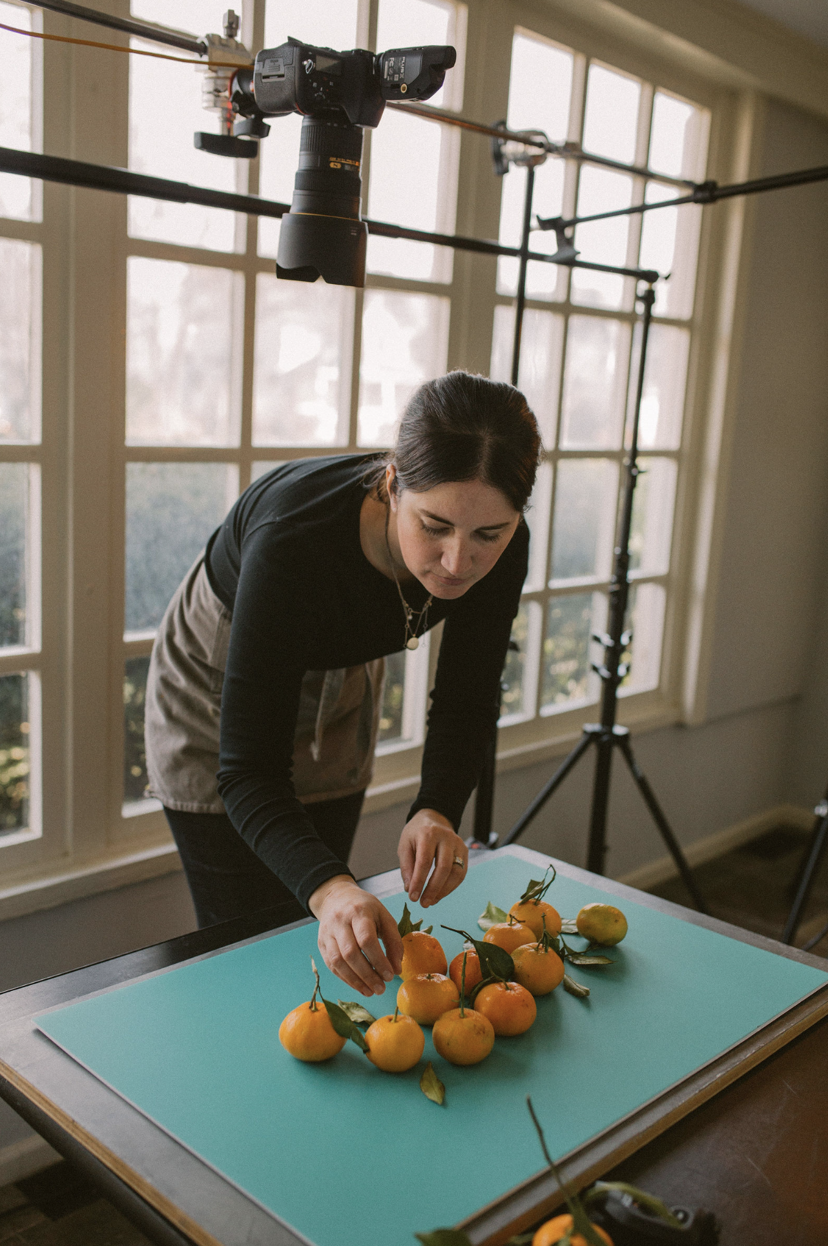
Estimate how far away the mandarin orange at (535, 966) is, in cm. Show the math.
Edge pixels: (535, 942), (535, 996)
Physical size ≈ 6.5 cm
Size in the image = 996 − 942 = 54 px
Focal length ≈ 1040 px
Distance = focal length × physical size / size in the image = 1040 × 6.5 / 54 = 125.2 cm
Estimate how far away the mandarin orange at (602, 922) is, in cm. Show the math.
Edge pixels: (576, 924), (627, 924)
Physical size ≈ 6.8 cm
Size in the image = 627 − 576 = 51 px
Distance = focal length × physical size / size in the image = 1040 × 6.8 / 51 = 138.7 cm
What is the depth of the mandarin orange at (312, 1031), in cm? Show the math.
Edge pixels: (294, 1008), (327, 1059)
Physical size ≈ 6.3 cm
Size in the image = √((327 − 294)² + (1059 − 1008)²) = 61 px
Distance = focal length × physical size / size in the image = 1040 × 6.3 / 61 = 107.4 cm
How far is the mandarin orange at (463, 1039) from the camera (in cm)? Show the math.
Edge pixels: (432, 1036), (494, 1036)
Physical size ≈ 6.6 cm
Size in the image = 494 − 432 = 62 px
Distance = focal length × physical size / size in the image = 1040 × 6.6 / 62 = 110.7 cm
